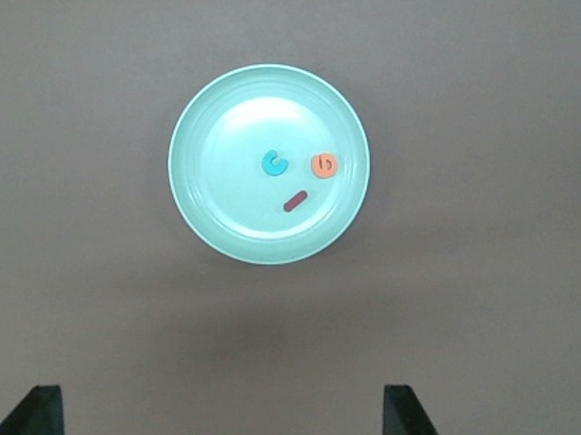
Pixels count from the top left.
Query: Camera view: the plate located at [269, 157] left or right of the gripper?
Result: right
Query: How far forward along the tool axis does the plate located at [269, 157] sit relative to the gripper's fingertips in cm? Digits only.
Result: 39.1
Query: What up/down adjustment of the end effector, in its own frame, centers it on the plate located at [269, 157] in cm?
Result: 6.3 up
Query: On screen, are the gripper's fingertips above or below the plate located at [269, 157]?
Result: below
